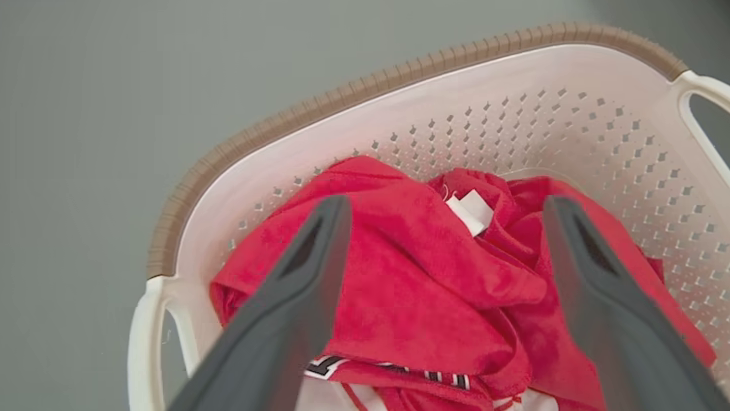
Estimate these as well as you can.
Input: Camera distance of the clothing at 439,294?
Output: around 26.8 cm
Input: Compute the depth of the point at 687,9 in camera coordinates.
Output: around 43.5 cm
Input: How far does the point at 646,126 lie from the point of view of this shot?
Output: around 26.8 cm
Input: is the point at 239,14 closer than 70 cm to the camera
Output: yes
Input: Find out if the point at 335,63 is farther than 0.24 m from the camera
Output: yes
